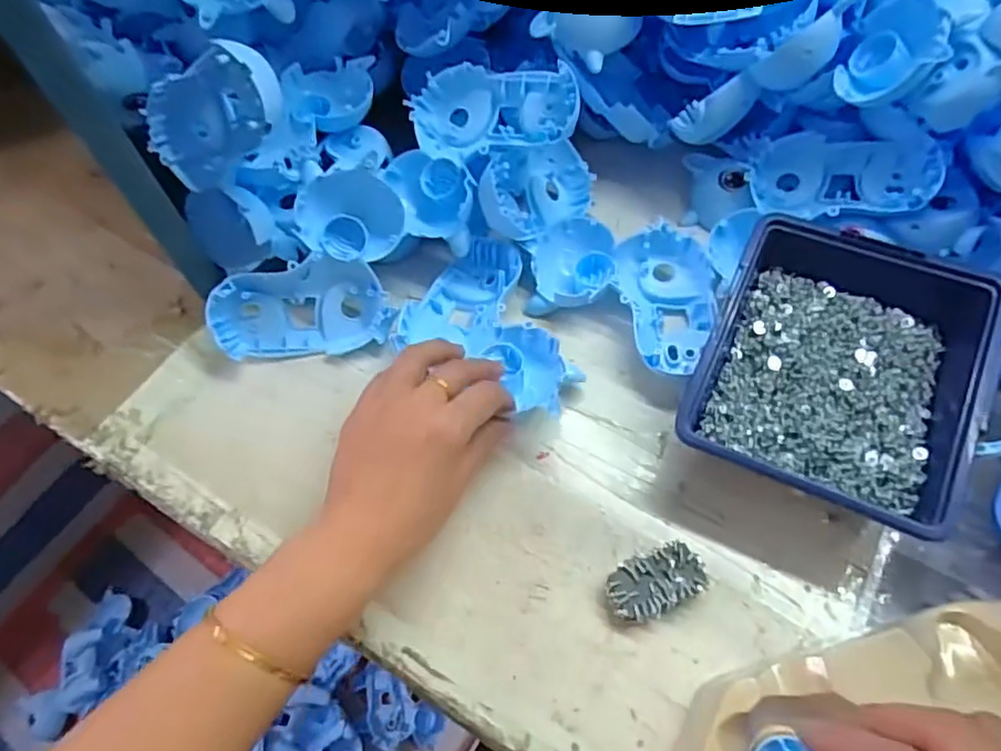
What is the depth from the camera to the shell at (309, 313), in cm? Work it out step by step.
Edges: (204, 315), (388, 304)
Real size across the view ≈ 12.9 cm
Size in pixels = √((388 − 204)² + (315 − 304)²) = 184 px
Focal length ≈ 630 px
Depth = focal length × real size / size in pixels = 630 × 12.9 / 184 = 44.2 cm
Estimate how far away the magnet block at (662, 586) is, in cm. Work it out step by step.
Edges: (607, 607), (699, 555)
Real size across the view ≈ 5.9 cm
Size in pixels = √((699 − 607)² + (607 − 555)²) = 106 px
Depth = focal length × real size / size in pixels = 630 × 5.9 / 106 = 35.1 cm
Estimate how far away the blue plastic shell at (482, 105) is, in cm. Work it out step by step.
Edges: (409, 118), (577, 83)
Real size across the view ≈ 12.1 cm
Size in pixels = √((577 − 409)² + (118 − 83)²) = 172 px
Depth = focal length × real size / size in pixels = 630 × 12.1 / 172 = 44.3 cm
